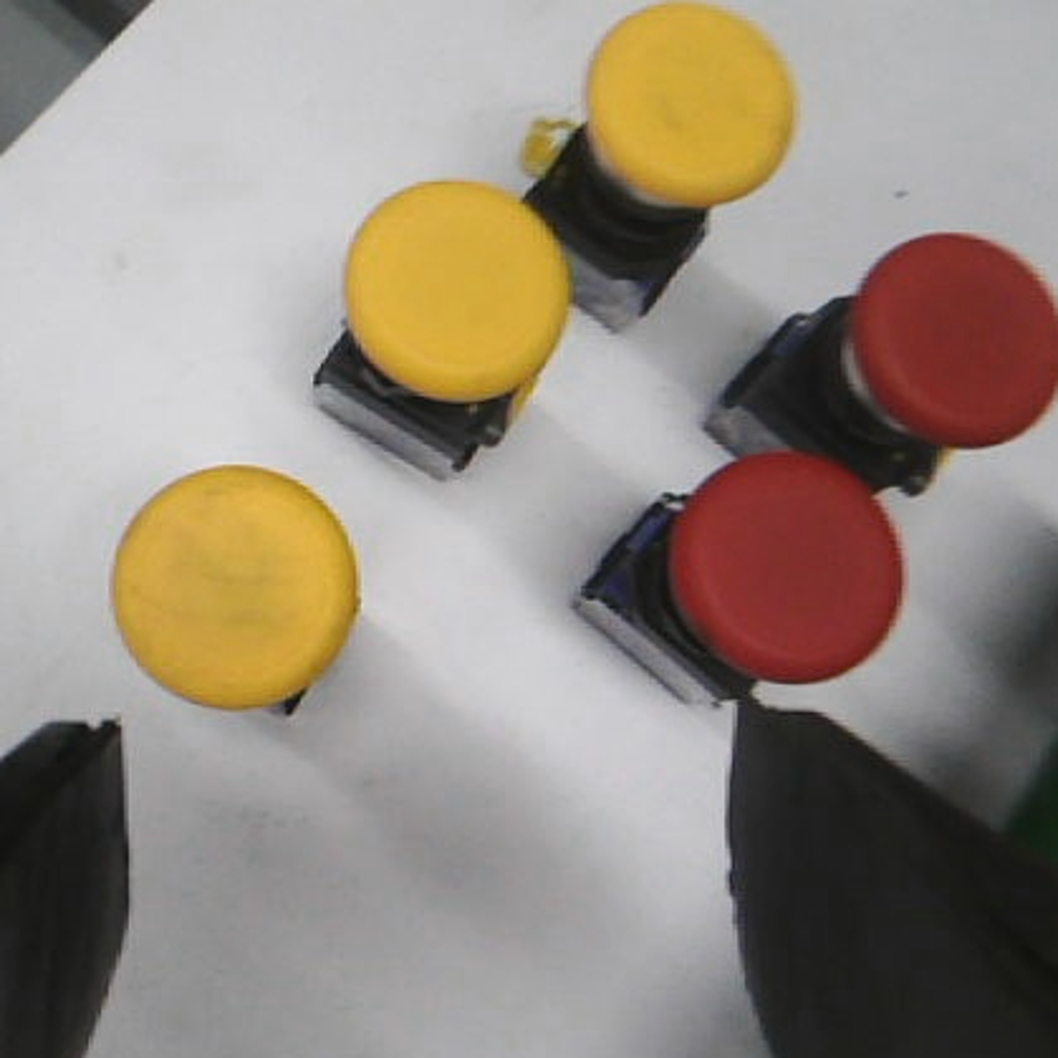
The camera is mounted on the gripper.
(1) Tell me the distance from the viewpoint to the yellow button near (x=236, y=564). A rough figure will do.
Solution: It's about 19cm away.
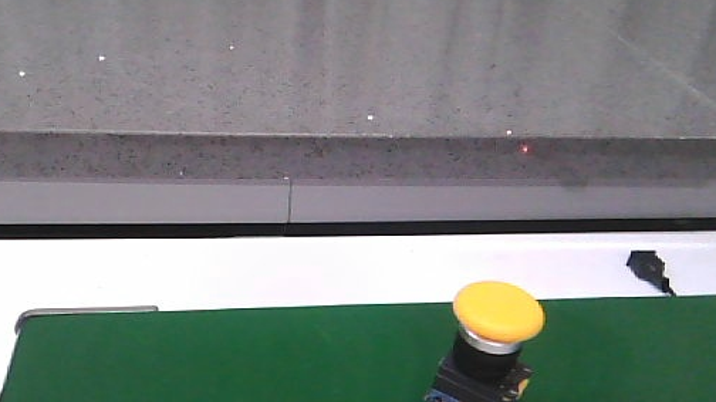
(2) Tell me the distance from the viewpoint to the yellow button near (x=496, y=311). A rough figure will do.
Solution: It's about 30cm away.
